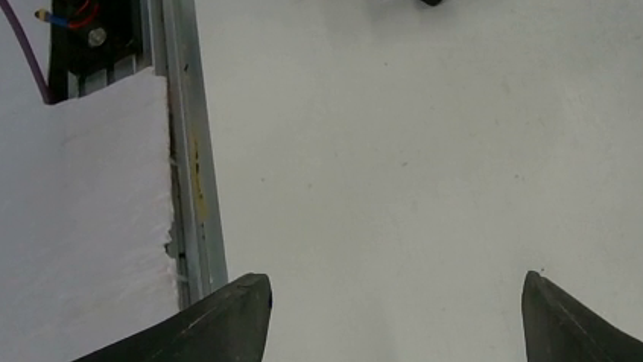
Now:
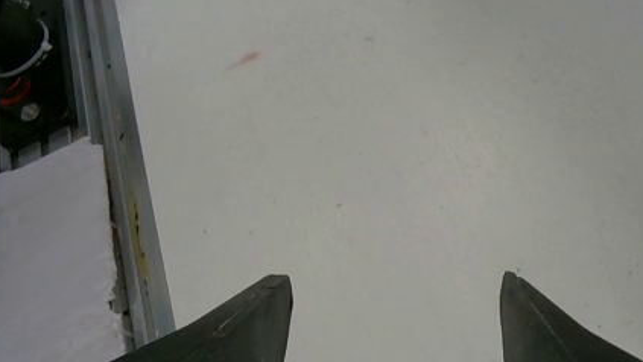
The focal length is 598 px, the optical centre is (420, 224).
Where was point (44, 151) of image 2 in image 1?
[110, 79]
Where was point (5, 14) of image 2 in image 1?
out of view
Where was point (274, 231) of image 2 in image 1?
[334, 187]
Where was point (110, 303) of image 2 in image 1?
[165, 246]
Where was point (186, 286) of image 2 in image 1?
[240, 237]
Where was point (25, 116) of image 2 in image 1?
[91, 41]
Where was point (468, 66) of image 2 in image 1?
[563, 13]
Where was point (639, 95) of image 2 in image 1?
out of view
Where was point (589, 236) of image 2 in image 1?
out of view
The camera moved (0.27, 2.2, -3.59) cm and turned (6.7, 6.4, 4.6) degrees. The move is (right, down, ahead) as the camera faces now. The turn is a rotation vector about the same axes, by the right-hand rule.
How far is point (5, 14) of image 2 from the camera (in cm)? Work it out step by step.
Same point in image 1: out of view, so can't triangulate
Depth by eye ≈ 49.8 cm
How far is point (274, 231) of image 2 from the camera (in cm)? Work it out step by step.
Same point in image 1: (334, 187)
Lens distortion: small
With the camera's turn undone = (334, 187) rotated by (-6.7, -6.4, -4.6) degrees = (264, 267)
Disparity in y = 267 - 231 = 36 px
Pixels from centre = 267 - 224 = 43 px
Depth = (focal length × move down - pixels from centre × move ahead) / disparity = (598 × 2.2 - 43 × (-3.59)) / 36 = (1315.6 - (-154.37)) / 36 = 1469.97 / 36 = 40.8 cm
